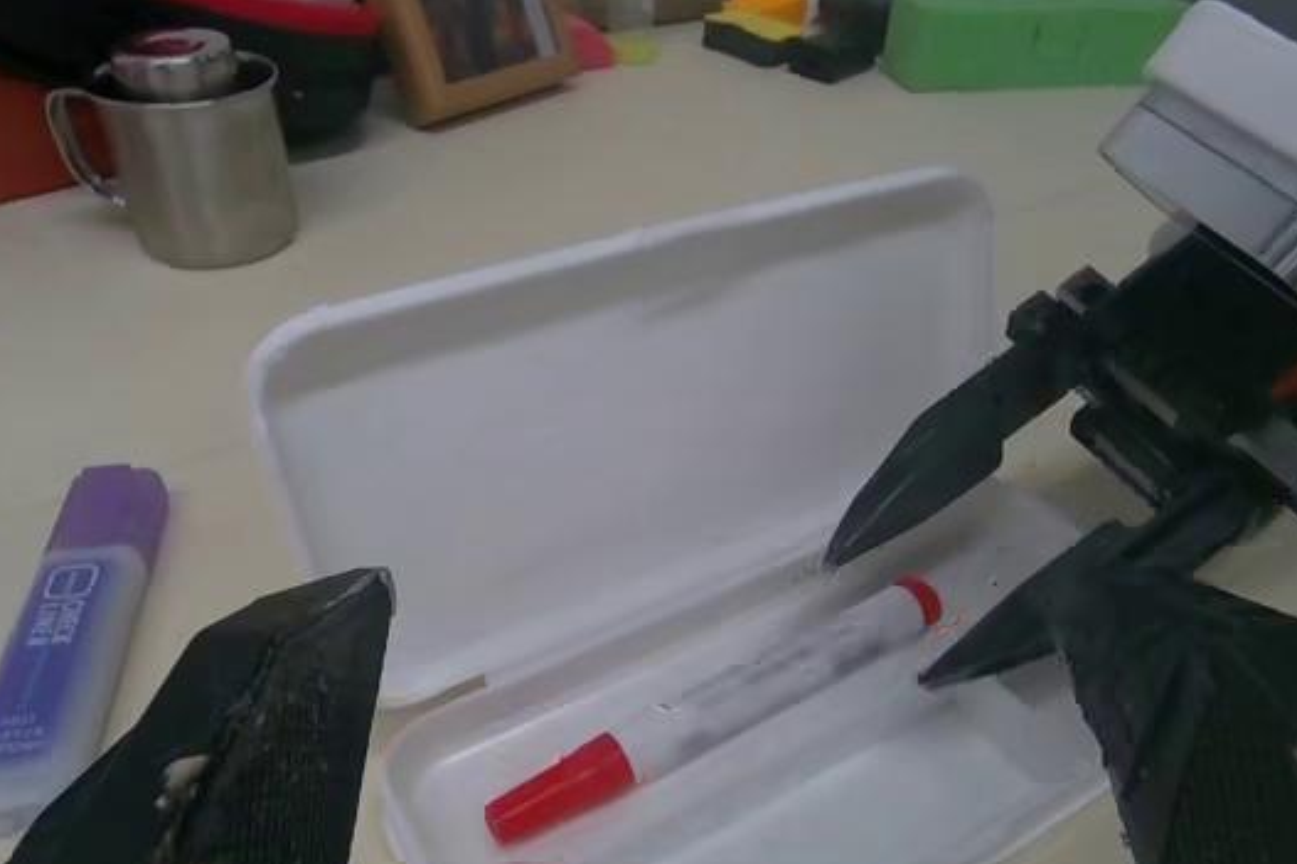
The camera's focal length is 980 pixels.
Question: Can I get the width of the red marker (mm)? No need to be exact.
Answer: 17 millimeters.

